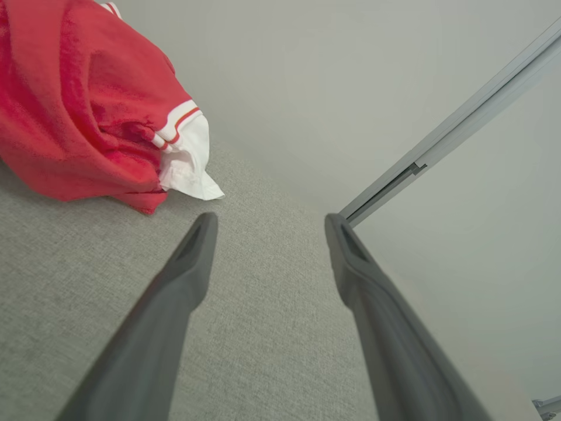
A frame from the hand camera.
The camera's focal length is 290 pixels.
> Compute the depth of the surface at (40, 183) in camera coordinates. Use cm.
16.5 centimeters from the camera.
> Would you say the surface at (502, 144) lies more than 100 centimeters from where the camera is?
No
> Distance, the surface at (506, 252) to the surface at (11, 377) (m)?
Best guess: 0.968 meters.
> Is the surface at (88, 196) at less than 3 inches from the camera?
No
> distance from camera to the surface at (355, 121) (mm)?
660 millimeters, roughly.
